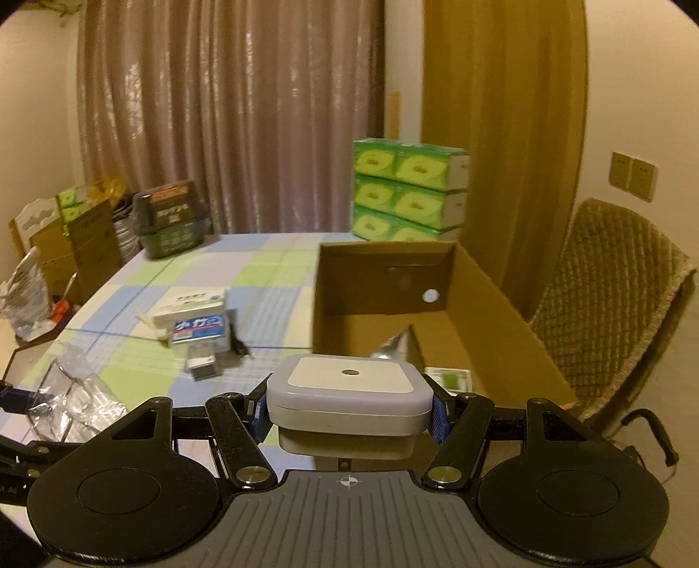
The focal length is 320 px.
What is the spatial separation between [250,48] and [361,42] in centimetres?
54.2

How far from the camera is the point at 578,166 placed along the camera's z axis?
2.393 feet

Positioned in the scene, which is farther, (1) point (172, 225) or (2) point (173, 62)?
(2) point (173, 62)

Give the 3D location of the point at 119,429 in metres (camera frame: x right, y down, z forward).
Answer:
(-0.058, 0.032, 0.064)

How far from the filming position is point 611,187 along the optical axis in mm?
611

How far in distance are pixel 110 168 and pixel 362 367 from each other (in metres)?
2.157

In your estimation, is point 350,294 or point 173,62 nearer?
point 350,294

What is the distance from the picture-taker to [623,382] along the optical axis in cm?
50.2

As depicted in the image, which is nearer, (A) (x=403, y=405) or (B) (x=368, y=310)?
(A) (x=403, y=405)

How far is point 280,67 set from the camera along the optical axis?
1.298m

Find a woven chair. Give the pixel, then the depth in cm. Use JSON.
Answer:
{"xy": [612, 297], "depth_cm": 57.9}

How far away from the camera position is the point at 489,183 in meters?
0.779

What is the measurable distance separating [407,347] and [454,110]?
0.642 m

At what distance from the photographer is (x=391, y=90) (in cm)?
110.7

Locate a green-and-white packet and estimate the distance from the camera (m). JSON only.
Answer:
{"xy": [452, 378], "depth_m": 0.374}

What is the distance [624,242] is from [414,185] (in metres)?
0.519

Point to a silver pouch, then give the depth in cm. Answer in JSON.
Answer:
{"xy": [400, 344], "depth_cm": 36.9}

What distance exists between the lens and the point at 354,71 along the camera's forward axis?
4.208 ft

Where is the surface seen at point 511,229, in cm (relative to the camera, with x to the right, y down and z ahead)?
(47.7, -21.0, 85.0)

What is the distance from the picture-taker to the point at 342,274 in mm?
501

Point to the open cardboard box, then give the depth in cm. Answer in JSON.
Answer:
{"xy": [493, 297], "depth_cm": 36.6}

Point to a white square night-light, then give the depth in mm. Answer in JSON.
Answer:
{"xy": [347, 395], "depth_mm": 104}
